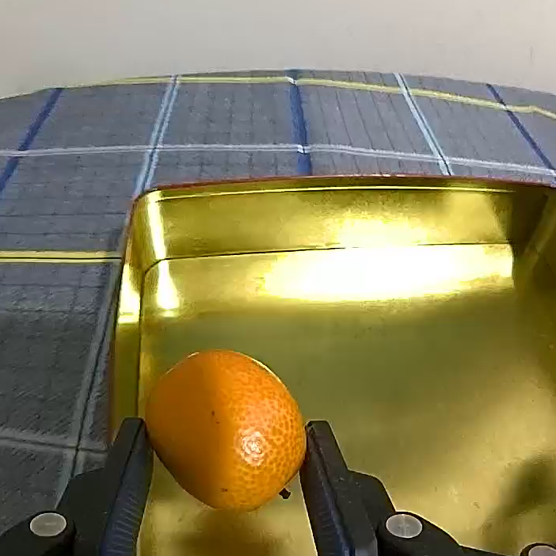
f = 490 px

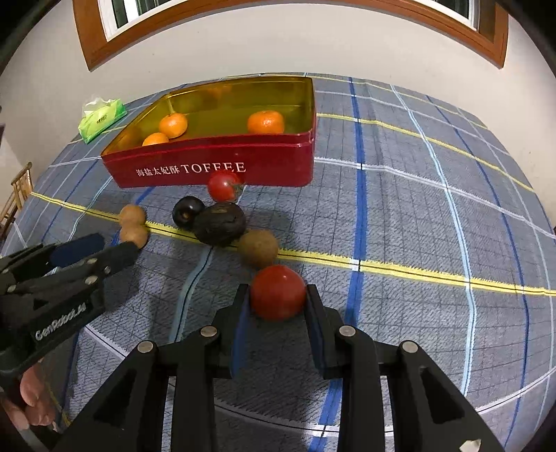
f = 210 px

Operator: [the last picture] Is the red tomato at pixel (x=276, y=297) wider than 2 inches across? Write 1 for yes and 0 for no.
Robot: 0
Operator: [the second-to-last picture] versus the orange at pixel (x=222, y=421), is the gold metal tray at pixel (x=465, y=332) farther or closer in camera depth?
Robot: Farther.
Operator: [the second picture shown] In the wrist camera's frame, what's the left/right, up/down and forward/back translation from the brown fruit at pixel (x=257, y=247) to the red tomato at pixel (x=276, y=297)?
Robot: Right: 0.5 inches, down: 1.0 inches, back: 1.0 inches.
